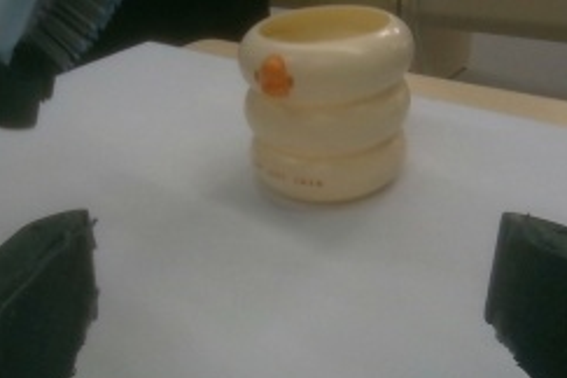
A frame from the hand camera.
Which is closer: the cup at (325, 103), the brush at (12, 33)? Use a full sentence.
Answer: Checking the cup at (325, 103) against the brush at (12, 33), the one with less depth is the brush.
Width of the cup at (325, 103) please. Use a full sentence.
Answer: The width across the cup at (325, 103) works out to 9.8 centimetres.
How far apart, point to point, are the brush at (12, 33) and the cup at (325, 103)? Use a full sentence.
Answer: The distance separating the brush at (12, 33) and the cup at (325, 103) is roughly 16.4 centimetres.
